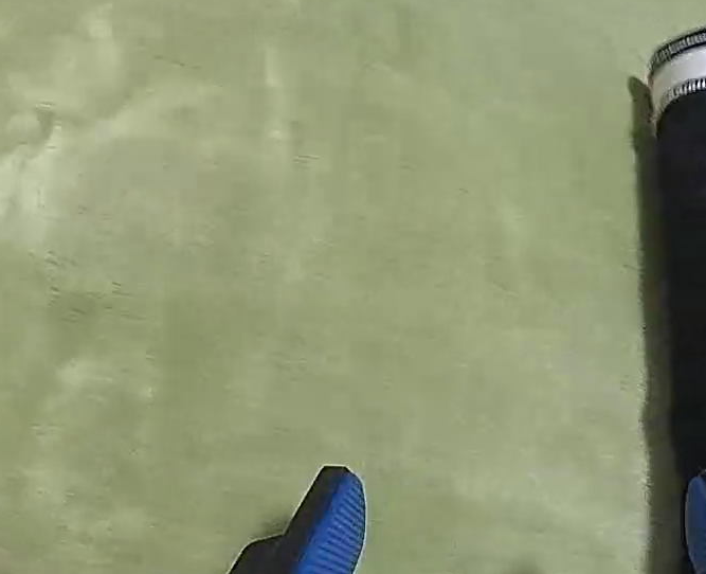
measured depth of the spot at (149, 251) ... 17.4 cm
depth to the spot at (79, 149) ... 18.7 cm
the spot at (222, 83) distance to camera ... 21.9 cm
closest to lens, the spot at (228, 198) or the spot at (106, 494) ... the spot at (106, 494)
